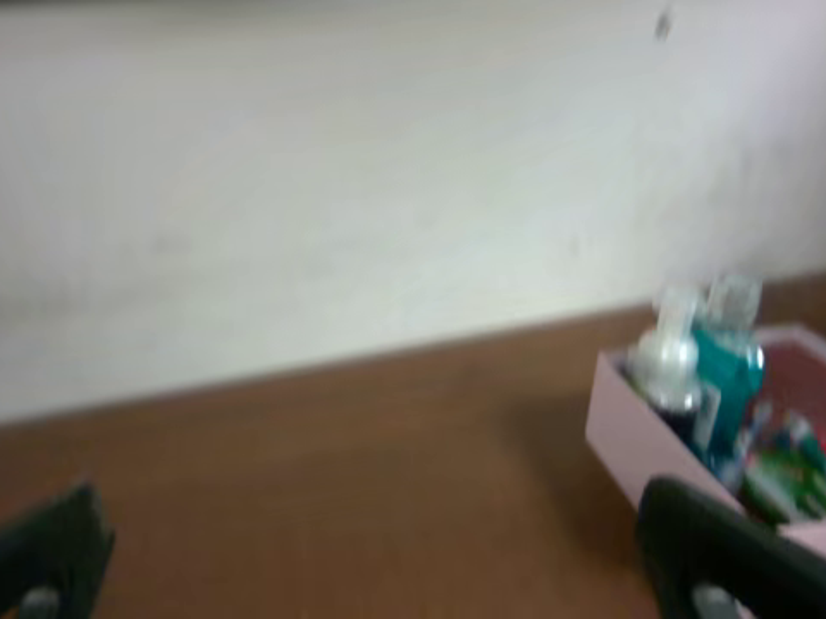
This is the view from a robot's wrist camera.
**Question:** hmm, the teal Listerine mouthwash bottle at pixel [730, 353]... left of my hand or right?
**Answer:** Right for the teal Listerine mouthwash bottle at pixel [730, 353].

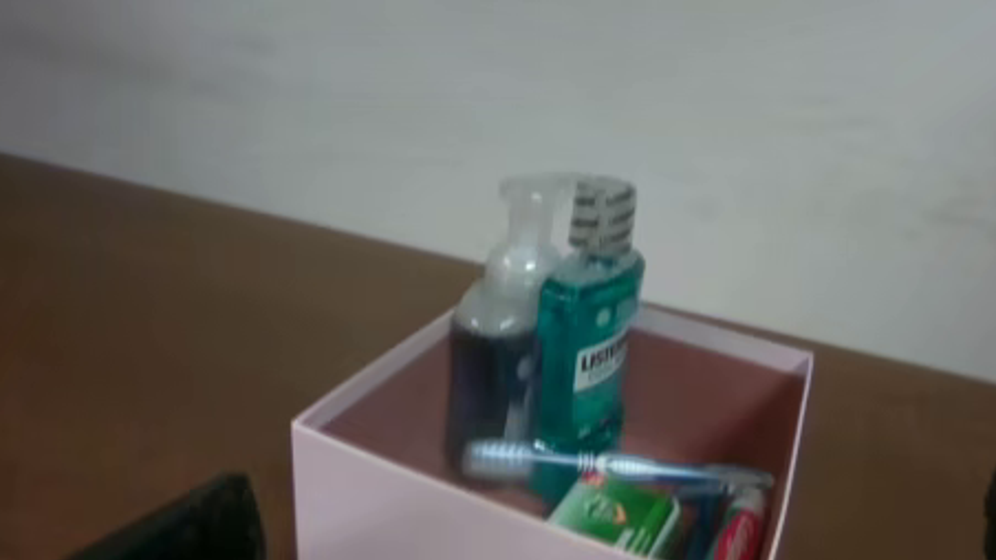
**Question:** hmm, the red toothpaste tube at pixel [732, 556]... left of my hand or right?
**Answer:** Right for the red toothpaste tube at pixel [732, 556].

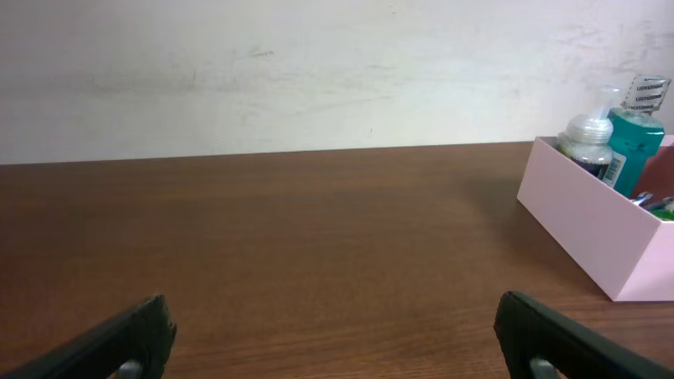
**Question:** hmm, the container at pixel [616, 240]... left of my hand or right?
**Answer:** Right for the container at pixel [616, 240].

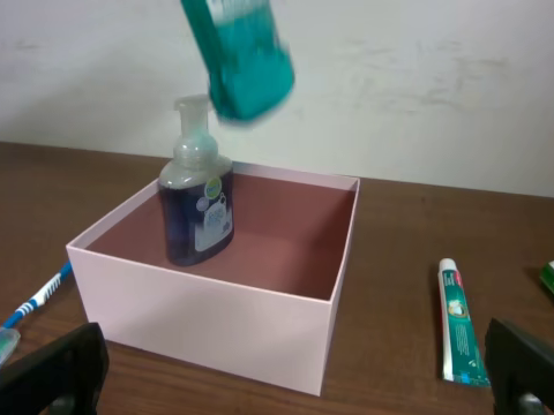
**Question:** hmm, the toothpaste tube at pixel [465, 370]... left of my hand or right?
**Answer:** Right for the toothpaste tube at pixel [465, 370].

